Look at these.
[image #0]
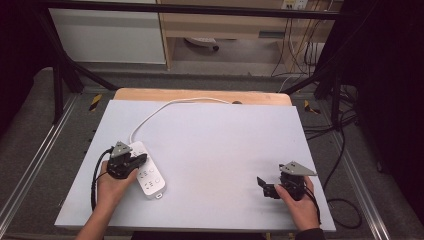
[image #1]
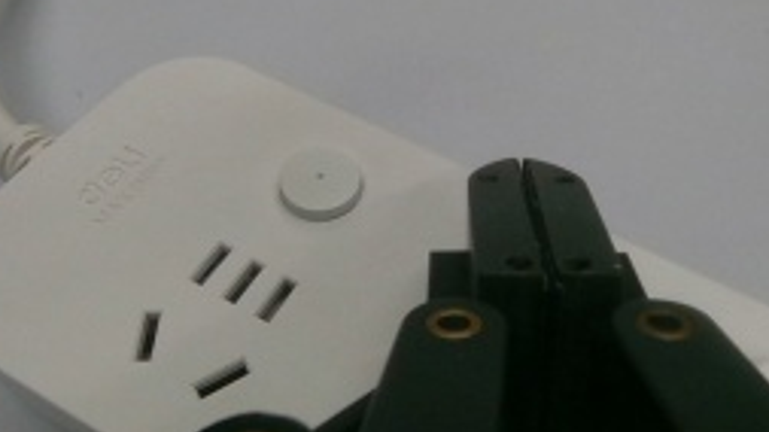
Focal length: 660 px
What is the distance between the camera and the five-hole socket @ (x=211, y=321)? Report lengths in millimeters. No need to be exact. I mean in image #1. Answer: 101
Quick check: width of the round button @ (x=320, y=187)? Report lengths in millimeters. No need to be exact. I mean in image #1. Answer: 14
